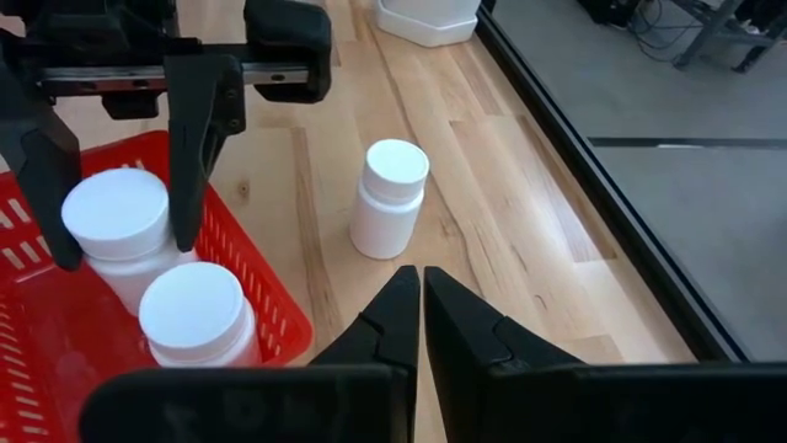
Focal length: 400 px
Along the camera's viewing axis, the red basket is 7.7in out.
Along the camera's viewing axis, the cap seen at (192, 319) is 5.6in out.
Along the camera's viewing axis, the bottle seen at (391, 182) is 8.3in out.
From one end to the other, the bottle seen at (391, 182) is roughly 3.0in.
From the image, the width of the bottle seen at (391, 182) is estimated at 1.5in.
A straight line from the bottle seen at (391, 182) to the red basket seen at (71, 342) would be 7.0in long.
